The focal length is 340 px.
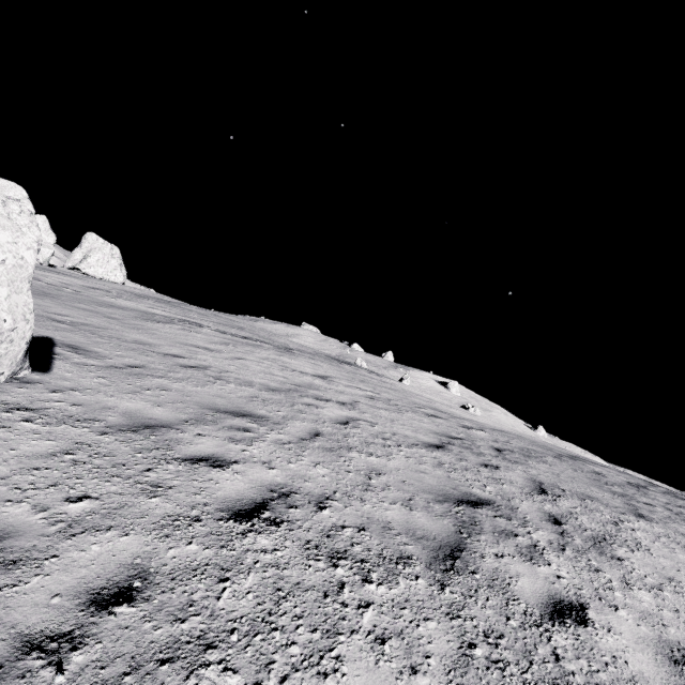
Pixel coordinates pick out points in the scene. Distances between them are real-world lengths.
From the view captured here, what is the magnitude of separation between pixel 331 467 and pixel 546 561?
294cm

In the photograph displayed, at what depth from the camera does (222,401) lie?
21.6 feet

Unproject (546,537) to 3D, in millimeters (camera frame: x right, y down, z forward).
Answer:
(2849, 2729, 4785)

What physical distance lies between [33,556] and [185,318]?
1673 centimetres

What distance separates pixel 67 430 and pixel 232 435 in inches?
78.6

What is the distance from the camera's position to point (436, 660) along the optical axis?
245 cm

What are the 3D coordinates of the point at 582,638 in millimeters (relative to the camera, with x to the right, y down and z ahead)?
(2170, 2673, 3094)

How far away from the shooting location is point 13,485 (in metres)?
2.90

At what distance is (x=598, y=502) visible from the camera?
6.97m

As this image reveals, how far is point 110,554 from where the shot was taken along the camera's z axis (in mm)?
2514

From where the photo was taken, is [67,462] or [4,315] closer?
[4,315]

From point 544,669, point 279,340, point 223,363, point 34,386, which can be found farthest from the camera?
point 279,340

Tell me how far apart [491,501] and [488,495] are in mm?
239

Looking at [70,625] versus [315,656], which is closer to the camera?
[70,625]

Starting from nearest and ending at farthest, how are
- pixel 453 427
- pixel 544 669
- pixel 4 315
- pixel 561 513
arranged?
pixel 4 315 → pixel 544 669 → pixel 561 513 → pixel 453 427

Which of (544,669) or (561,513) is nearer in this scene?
(544,669)

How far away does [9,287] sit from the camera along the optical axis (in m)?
1.18

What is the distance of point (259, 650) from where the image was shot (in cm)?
216

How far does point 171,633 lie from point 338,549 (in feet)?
5.31

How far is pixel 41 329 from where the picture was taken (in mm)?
7871

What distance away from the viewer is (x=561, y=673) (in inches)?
104

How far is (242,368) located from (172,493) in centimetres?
681

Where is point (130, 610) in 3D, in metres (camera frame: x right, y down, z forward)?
(-1.34, 1.69, 2.16)
